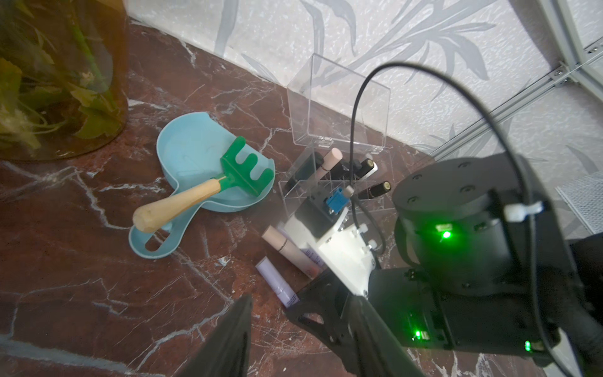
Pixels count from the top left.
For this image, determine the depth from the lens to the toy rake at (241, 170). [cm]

The depth is 29.1 centimetres.

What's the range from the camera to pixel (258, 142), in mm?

Approximately 356 millimetres.

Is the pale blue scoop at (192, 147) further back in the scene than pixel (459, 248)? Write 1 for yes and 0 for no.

1

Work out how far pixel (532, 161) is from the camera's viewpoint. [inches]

I'd say 24.2 inches.

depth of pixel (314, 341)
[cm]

Looks like 25.1 centimetres.

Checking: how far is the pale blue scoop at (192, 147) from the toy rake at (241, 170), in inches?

Best guess: 2.7 inches.

